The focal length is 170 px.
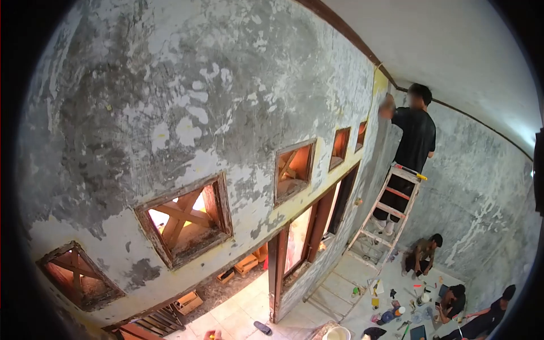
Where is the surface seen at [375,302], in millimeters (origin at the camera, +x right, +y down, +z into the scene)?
(1464, 2040, 1840)

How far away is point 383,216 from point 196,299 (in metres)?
2.805

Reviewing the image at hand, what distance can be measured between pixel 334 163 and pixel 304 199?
0.269m

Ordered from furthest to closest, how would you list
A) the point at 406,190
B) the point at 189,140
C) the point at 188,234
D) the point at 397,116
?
the point at 406,190
the point at 397,116
the point at 188,234
the point at 189,140

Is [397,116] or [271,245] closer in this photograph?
[271,245]

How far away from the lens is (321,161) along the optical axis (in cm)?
70.2

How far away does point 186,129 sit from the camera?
0.248m

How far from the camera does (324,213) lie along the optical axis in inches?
44.43

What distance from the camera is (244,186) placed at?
1.345ft

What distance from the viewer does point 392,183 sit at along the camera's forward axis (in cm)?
154.8

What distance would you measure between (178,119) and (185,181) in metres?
0.113

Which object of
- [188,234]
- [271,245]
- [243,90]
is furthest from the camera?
[271,245]

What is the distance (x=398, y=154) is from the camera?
4.559 feet

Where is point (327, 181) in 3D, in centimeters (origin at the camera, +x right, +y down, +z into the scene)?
(22.1, 5.0, 82.8)

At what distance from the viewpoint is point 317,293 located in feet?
6.802

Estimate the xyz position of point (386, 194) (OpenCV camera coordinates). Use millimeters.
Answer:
(1200, 260, 1725)

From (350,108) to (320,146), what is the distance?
1.011ft

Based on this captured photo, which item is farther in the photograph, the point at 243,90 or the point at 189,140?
the point at 243,90

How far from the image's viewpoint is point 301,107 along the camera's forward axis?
18.21 inches

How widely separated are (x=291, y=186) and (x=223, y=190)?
0.310m

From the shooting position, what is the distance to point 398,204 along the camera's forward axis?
1597 mm

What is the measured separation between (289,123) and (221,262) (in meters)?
0.446
